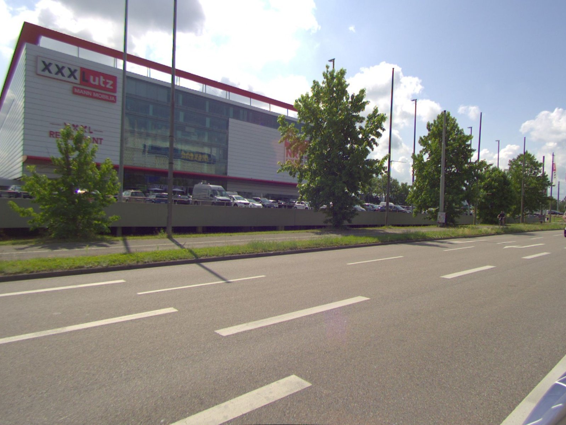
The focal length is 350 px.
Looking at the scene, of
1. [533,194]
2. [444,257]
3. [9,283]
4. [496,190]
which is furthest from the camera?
[533,194]

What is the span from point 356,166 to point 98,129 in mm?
60895

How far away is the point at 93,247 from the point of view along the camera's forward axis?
1131 centimetres

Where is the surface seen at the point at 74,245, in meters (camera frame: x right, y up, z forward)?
(-6.78, -1.05, 11.48)

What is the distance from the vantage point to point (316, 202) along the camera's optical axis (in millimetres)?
22259

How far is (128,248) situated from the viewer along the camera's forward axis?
11454 mm

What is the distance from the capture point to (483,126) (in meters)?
36.1

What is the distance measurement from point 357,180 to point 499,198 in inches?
1108

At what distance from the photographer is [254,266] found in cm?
927

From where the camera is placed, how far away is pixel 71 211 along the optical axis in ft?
42.4

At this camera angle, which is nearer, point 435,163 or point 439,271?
point 439,271

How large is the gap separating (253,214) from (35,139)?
54.0 m

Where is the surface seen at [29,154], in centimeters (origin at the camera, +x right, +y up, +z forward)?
(-4242, 925, 5878)

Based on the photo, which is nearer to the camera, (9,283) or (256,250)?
(9,283)

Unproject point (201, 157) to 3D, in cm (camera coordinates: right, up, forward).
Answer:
(-1845, 1216, 7989)

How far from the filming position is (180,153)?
76673 millimetres

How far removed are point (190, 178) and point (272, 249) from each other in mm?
70189

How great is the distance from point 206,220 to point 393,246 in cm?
1204

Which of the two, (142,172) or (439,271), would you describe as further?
(142,172)

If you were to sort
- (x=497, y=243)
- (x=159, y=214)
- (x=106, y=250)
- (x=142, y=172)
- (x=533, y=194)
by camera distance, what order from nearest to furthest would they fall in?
(x=106, y=250)
(x=497, y=243)
(x=159, y=214)
(x=533, y=194)
(x=142, y=172)

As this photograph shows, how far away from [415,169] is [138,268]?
106ft

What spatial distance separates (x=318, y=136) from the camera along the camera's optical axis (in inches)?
942

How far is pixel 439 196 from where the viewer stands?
101 ft
